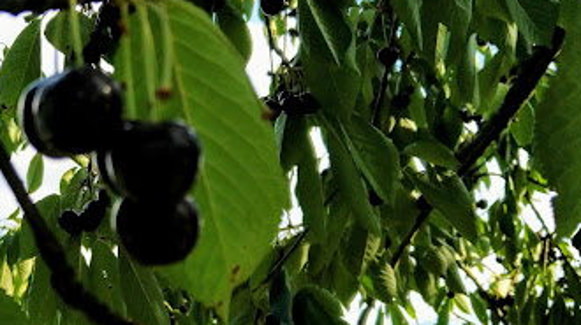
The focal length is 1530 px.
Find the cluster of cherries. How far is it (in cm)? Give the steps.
Pixel: (118, 162)
Endpoints: (44, 78), (192, 246)
Size in pixels = sqrt((192 - 44)^2 + (246 - 78)^2) = 224 px
Actual size: about 4.7 cm
Depth = focal length * actual size / size in pixels = 1530 * 4.7 / 224 = 32.1 cm
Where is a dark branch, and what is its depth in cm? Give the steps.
Pixel: (495, 122)
Endpoints: (391, 264), (564, 30)
Size in pixels = sqrt((564 - 391)^2 + (264 - 30)^2) = 291 px
Actual size: about 17.4 cm
Depth = focal length * actual size / size in pixels = 1530 * 17.4 / 291 = 91.5 cm
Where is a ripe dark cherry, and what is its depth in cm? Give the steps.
Pixel: (152, 160)
Endpoints: (99, 169), (199, 153)
Size in pixels = sqrt((199 - 99)^2 + (169 - 153)^2) = 101 px
Actual size: about 2.1 cm
Depth = focal length * actual size / size in pixels = 1530 * 2.1 / 101 = 31.8 cm
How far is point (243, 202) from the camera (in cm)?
36.5
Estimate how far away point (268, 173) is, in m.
0.358
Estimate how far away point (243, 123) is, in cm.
35.5
